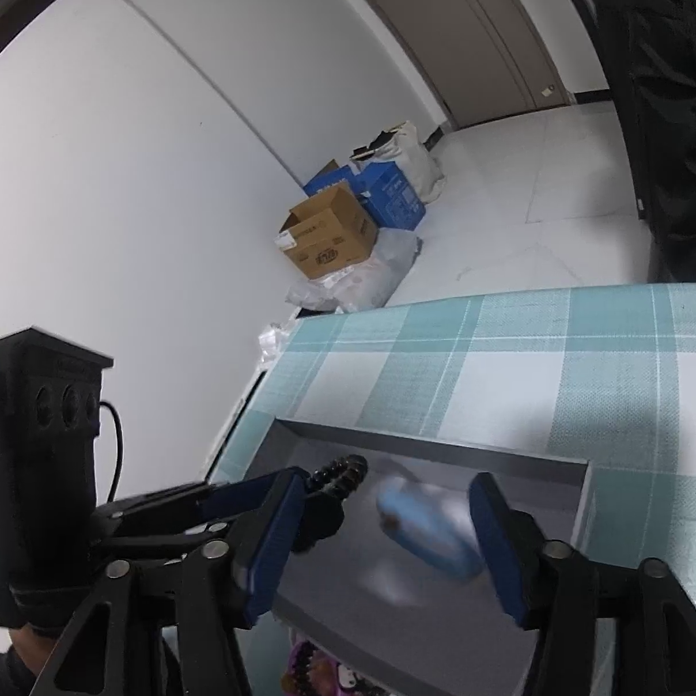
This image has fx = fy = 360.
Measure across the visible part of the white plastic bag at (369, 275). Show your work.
True span ≈ 42.5 cm
Opposite edges: (314, 310), (420, 243)
Span in the image = √((420 - 314)² + (310 - 243)²) = 125 px
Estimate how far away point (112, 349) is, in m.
0.75
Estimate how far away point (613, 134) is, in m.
1.04
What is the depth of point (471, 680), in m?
0.12
